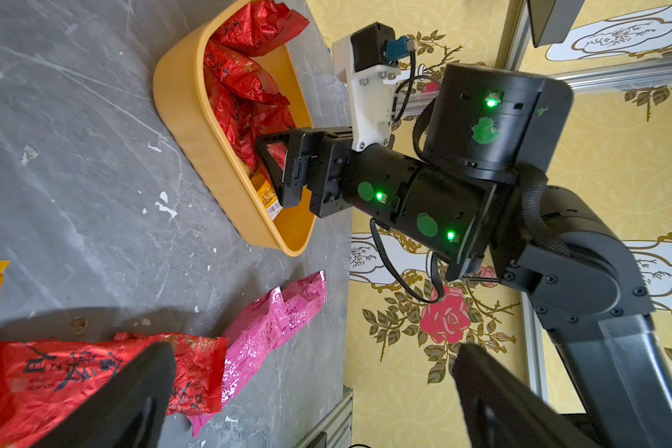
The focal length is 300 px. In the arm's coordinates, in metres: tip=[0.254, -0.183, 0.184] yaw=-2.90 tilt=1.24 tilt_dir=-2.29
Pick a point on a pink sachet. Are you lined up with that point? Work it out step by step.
Pink sachet: pixel (276, 316)
Going straight down, the gripper lands at: (8, 304)
Error right in the picture ~ 0.227 m
Error up in the picture ~ -0.059 m
Picture right, in the arm's axes = (cos(yaw), sin(yaw)) = (cos(-2.90), sin(-2.90)) = (-0.971, -0.239)
Picture up, in the arm's axes = (-sin(yaw), cos(yaw)) = (0.239, -0.971)
Move = error right * picture right + error up * picture up = 0.227 * (-0.971, -0.239) + (-0.059) * (0.239, -0.971) = (-0.235, 0.003) m
New position = tip + move = (0.254, -0.183) + (-0.235, 0.003) = (0.019, -0.180) m
Length of the move = sqrt((-0.235)**2 + 0.003**2) = 0.235 m
Lined up (within 0.02 m)? 0.235 >= 0.02, so no
